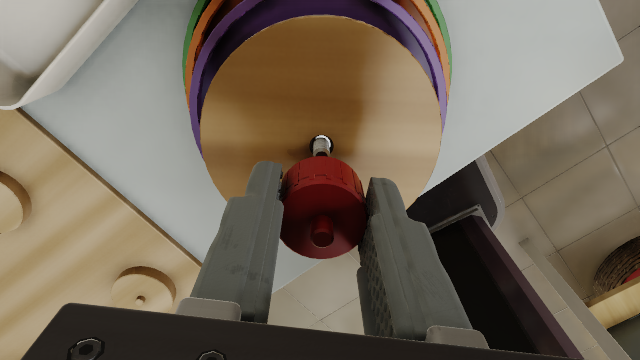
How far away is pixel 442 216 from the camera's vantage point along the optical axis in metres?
1.07

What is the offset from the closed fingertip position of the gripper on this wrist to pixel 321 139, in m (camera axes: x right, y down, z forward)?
(0.000, -0.028, 0.035)

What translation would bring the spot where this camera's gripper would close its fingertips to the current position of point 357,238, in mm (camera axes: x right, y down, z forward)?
(13, 13, -11)

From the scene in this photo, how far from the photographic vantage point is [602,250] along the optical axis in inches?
57.02

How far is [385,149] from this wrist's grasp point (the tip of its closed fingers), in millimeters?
56

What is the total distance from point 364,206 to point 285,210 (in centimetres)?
2.8

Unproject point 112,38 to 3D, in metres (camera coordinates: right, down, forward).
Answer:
(-0.166, -0.113, 0.307)

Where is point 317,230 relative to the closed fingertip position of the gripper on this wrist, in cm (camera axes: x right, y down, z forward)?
(-0.1, 0.9, -2.5)

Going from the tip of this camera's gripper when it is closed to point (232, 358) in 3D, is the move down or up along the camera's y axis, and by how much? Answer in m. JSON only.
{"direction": "down", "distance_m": 0.019}

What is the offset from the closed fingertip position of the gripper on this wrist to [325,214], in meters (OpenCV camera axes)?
(0.002, 0.004, -0.016)

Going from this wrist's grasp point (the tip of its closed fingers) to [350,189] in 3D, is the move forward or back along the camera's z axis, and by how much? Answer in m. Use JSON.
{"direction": "back", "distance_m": 0.020}

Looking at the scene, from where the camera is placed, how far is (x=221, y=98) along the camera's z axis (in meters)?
0.18

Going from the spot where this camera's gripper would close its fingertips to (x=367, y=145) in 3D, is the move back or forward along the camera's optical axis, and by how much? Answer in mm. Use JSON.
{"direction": "forward", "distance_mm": 38}

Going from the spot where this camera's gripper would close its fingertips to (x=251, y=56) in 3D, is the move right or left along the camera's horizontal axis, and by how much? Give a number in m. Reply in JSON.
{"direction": "left", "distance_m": 0.031}

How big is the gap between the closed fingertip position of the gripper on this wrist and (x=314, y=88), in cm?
5.6

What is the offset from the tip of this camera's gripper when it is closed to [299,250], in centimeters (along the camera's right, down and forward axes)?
(-0.8, 1.8, -0.9)

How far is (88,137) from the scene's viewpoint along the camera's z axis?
34.5 cm

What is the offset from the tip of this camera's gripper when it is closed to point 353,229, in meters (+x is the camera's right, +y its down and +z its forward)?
(0.012, 0.010, -0.013)

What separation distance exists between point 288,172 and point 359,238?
3.7 cm

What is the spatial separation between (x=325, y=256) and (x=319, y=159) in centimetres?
3.7
